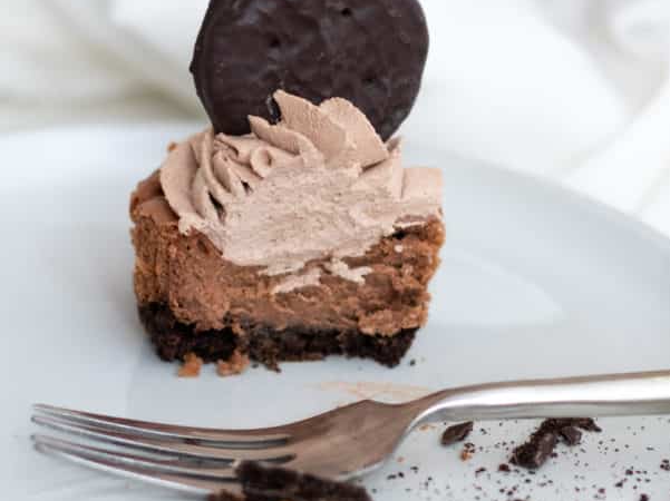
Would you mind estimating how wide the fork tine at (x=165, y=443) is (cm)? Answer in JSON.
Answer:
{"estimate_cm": 0.3}
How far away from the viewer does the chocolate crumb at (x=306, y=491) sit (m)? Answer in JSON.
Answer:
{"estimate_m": 0.343}
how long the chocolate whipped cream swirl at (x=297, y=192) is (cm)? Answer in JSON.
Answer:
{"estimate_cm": 4.8}
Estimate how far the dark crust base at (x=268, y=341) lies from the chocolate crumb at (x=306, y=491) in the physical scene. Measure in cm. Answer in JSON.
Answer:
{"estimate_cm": 5.4}
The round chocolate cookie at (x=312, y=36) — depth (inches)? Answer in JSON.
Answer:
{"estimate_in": 15.2}
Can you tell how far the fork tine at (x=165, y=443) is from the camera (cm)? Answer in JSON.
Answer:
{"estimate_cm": 35.3}
